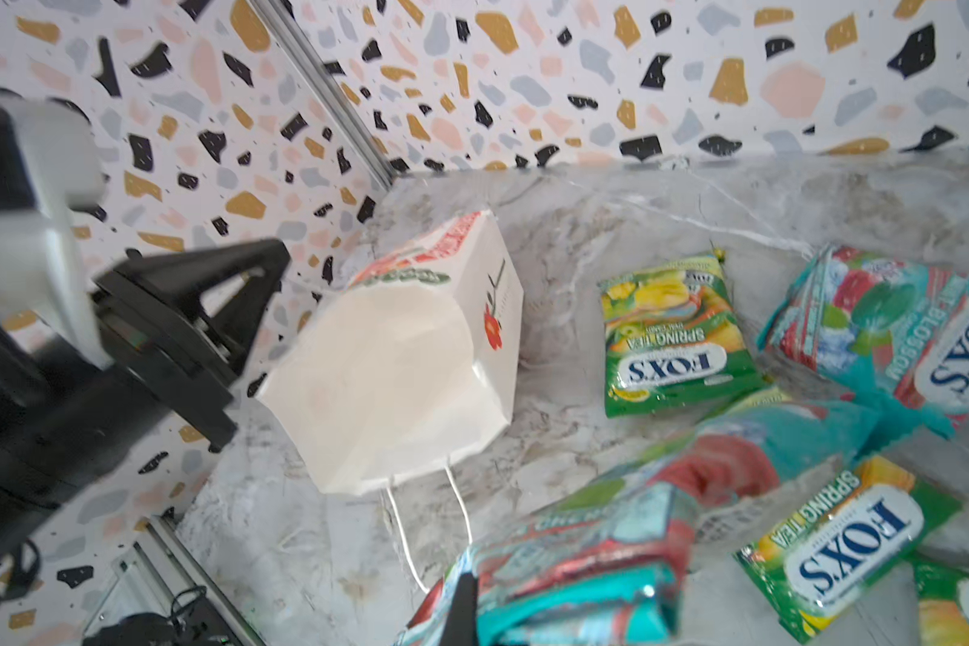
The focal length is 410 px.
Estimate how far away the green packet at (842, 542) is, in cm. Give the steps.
Physical span ≈ 13.2 cm
Endpoints: (768, 600), (924, 480)
Span in pixels = √((924 − 768)² + (600 − 480)²) = 197 px
Depth = focal length × physical span / span in pixels = 410 × 13.2 / 197 = 27.5 cm
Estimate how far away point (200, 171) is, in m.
0.632
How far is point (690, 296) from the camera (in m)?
0.409
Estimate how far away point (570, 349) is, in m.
0.478
